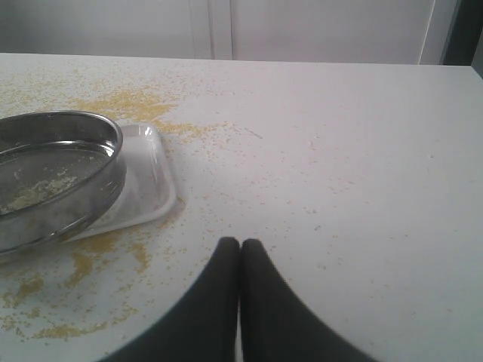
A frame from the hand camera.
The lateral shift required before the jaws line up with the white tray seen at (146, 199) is 9 centimetres to the left.
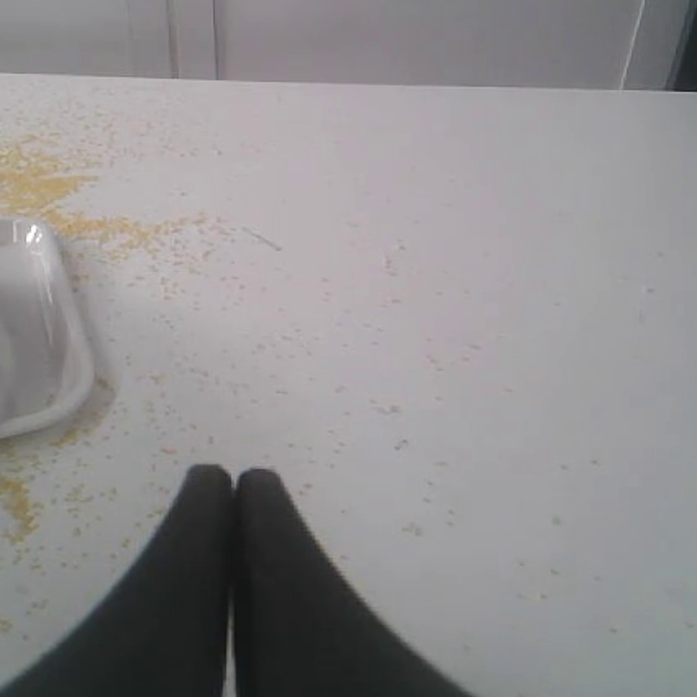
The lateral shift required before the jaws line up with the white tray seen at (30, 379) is 10 centimetres to the left.
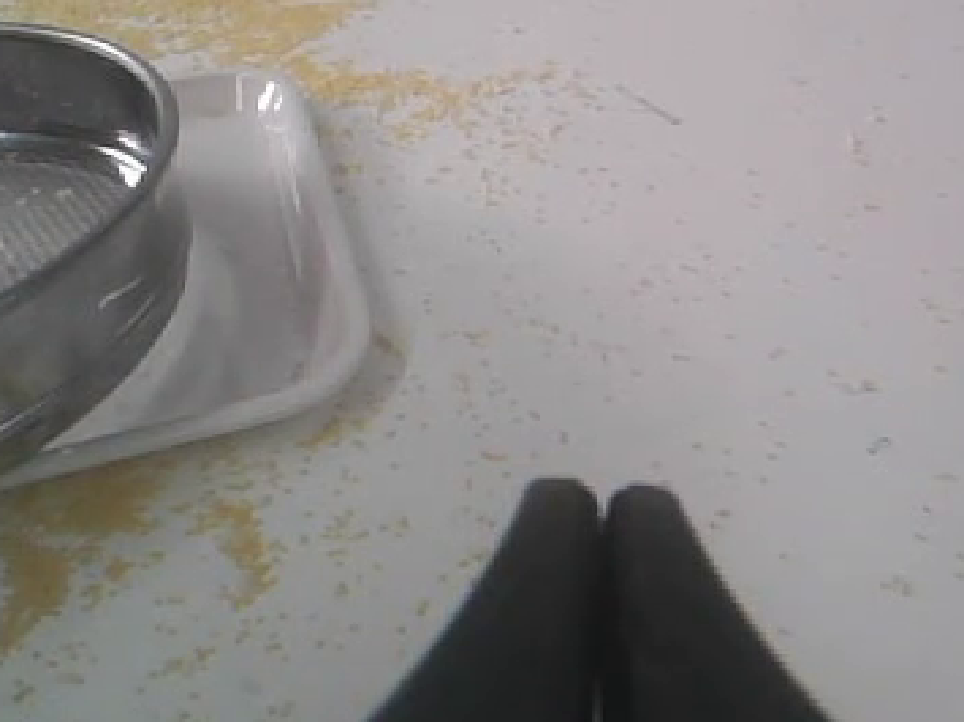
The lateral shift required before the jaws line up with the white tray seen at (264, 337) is 10 centimetres to the left.
